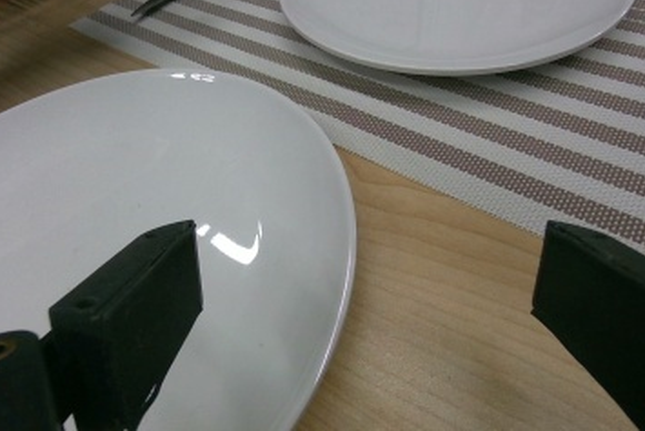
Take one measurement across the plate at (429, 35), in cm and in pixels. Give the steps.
Physical span ≈ 14.4 cm
Edges: (302, 35), (600, 35)
Span in pixels = 600 - 302 = 298 px
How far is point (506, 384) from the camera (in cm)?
12.0
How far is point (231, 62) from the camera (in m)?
0.234
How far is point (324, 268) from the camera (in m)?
0.131
